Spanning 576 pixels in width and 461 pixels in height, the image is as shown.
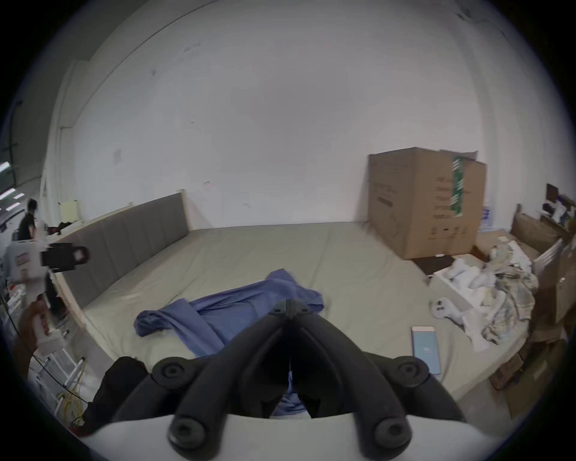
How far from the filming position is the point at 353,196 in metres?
1.182

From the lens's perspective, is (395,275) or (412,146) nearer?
(395,275)

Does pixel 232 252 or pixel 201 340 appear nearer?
pixel 201 340

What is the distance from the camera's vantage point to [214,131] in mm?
1108

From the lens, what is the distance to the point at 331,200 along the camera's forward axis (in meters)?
1.213

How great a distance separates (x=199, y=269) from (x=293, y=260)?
1.476 feet

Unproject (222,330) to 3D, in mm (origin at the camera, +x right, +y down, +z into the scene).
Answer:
(-179, 274, 393)

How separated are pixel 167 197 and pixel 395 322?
60.04 inches

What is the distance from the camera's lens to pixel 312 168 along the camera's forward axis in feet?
3.766

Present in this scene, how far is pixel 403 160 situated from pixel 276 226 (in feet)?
3.045

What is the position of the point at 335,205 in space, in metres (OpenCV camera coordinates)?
(0.353, -0.187, 1.220)

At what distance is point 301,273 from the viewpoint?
2.168ft

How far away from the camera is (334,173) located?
44.95 inches

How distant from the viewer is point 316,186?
118.8cm

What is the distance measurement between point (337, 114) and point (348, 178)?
47.6cm

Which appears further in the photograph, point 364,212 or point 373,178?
point 364,212

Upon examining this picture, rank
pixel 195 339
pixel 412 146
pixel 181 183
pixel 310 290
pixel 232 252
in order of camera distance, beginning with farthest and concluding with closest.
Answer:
pixel 181 183
pixel 412 146
pixel 232 252
pixel 310 290
pixel 195 339

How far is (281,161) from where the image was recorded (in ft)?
3.780

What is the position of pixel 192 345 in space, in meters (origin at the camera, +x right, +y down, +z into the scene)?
(-0.244, 0.294, 0.328)

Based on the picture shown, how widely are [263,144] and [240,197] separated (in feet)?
1.432

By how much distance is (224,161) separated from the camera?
3.896 ft

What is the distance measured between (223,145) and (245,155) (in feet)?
0.666

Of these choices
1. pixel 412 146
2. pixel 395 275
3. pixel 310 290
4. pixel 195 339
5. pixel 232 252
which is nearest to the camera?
pixel 195 339
